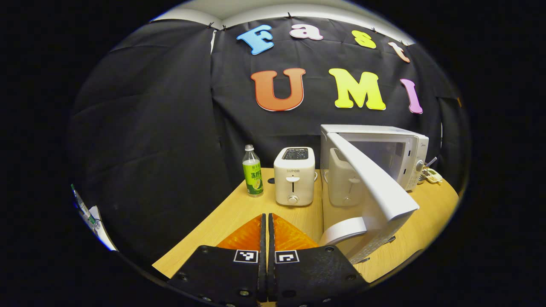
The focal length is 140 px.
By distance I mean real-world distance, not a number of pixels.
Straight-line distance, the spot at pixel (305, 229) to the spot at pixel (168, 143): 67 centimeters.
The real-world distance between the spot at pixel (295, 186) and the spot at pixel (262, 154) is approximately 42 centimeters.
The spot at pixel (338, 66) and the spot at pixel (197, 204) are 122 centimeters apart.
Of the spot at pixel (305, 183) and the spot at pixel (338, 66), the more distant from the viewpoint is the spot at pixel (338, 66).
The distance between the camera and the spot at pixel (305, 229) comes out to 29 centimeters.
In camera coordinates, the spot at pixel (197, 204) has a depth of 64 centimeters.
